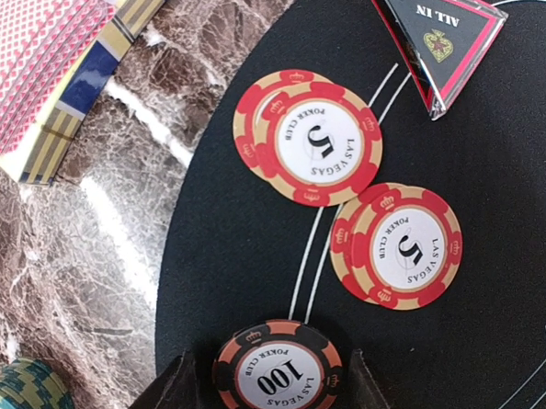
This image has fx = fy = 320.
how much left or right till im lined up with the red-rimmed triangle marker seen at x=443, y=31 right: 2.6 inches
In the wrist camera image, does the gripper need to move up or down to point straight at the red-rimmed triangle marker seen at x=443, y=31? up
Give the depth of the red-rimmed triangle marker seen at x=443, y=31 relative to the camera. 3.7 inches
